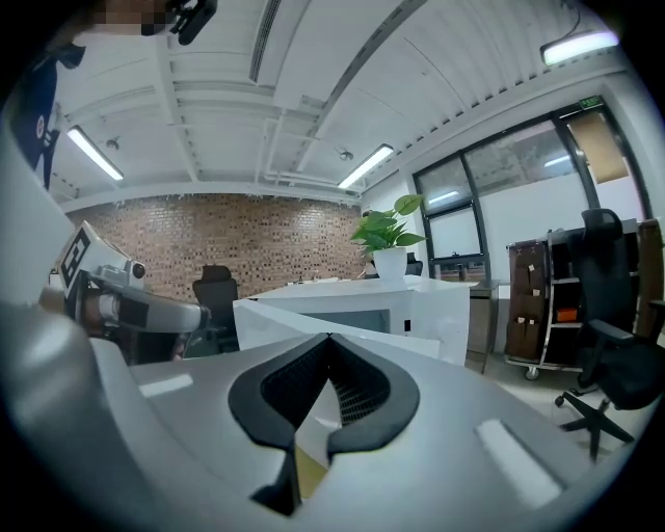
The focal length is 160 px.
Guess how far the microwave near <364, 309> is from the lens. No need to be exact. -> 27 centimetres.
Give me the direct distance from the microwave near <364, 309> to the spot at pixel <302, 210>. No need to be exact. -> 307 centimetres.
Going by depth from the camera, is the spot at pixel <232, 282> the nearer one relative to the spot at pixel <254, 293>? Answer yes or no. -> Yes.
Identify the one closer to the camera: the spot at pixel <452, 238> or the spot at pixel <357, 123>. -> The spot at pixel <357, 123>.
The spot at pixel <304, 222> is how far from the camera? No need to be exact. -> 305 centimetres.
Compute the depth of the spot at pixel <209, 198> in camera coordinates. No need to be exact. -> 225 centimetres.
